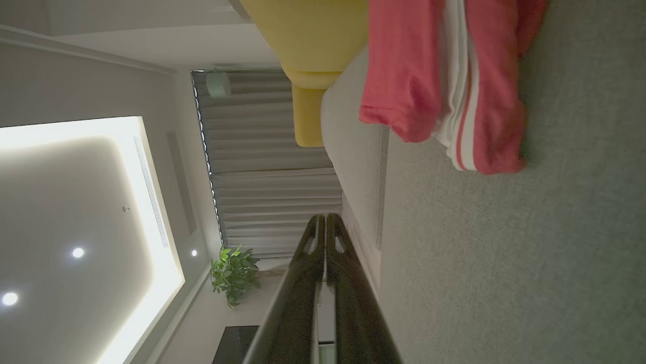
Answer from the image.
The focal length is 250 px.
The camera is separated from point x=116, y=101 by 2.4 metres.
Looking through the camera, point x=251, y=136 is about 3.6 metres away.
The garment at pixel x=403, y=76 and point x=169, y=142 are 3.8 metres apart.
